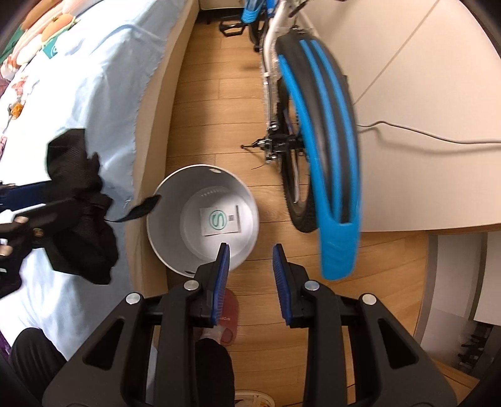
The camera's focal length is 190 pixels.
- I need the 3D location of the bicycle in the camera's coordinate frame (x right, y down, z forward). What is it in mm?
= (63, -75, 176)
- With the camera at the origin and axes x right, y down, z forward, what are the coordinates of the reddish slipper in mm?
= (-75, 378, 547)
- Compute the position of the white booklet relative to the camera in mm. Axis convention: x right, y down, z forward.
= (-90, 62, 587)
